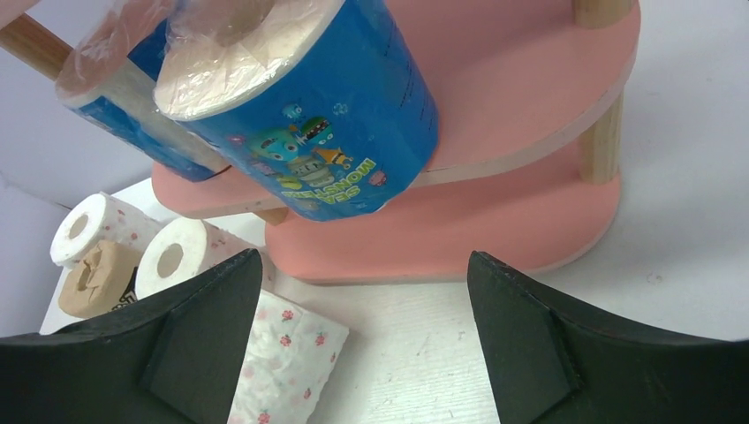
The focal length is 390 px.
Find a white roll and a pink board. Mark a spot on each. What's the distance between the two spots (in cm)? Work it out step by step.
White roll: pixel (105, 218), depth: about 53.7 cm
Pink board: pixel (529, 215), depth: about 34.8 cm
Gap across the image: about 52.0 cm
Depth gap = 53.7 - 34.8 = 18.9 cm
Straight-line distance = sqrt(gap across the image^2 + depth gap^2) = sqrt(52.0^2 + 18.9^2) = 55.3 cm
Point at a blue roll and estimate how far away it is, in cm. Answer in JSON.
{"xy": [305, 99], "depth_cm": 14.8}
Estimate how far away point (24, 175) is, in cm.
74.4
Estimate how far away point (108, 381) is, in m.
0.062
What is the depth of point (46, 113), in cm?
62.2
